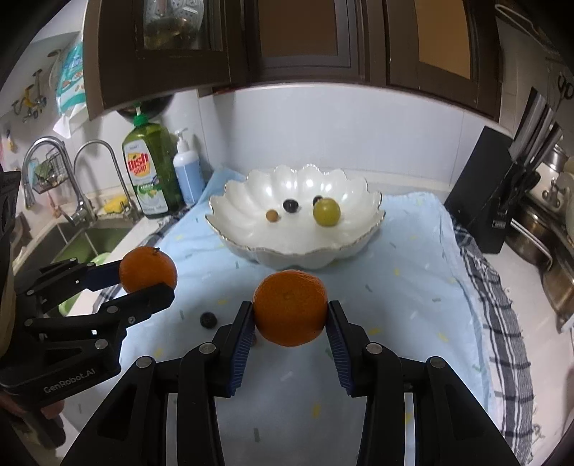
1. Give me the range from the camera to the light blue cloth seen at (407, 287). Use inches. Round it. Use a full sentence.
Relative to the camera, the light blue cloth seen at (407, 287) sits at a depth of 11 in.
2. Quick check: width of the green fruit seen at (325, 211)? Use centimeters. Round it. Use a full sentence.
Width-wise, the green fruit seen at (325, 211) comes in at 5 cm.
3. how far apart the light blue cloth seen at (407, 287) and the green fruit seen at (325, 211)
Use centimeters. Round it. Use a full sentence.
The segment joining the light blue cloth seen at (407, 287) and the green fruit seen at (325, 211) has a length of 18 cm.
